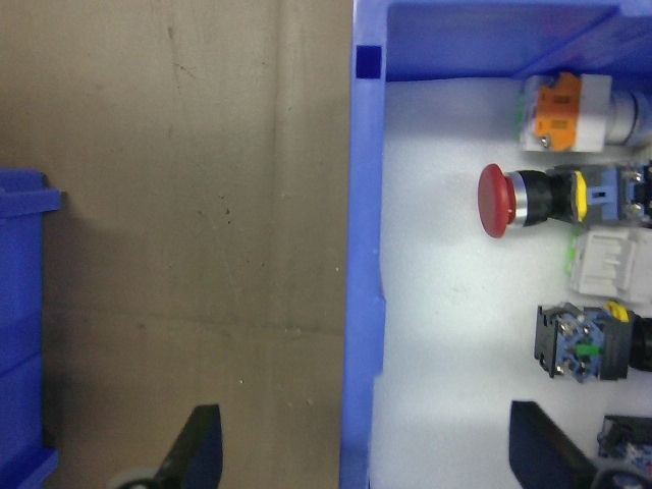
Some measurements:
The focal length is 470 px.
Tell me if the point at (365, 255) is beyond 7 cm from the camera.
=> Yes.
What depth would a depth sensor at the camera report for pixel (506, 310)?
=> 26.3 cm.
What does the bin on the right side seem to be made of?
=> It seems to be made of blue plastic.
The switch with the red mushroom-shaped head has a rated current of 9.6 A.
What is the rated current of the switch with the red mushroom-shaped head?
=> 9.6 A
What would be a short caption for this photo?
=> Gripper above a bin of electrical switches
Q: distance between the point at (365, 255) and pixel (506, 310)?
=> Around 14.0 cm, point to point.
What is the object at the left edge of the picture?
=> Part of a blue plastic bin
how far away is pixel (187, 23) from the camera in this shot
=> 26.5 cm or so.
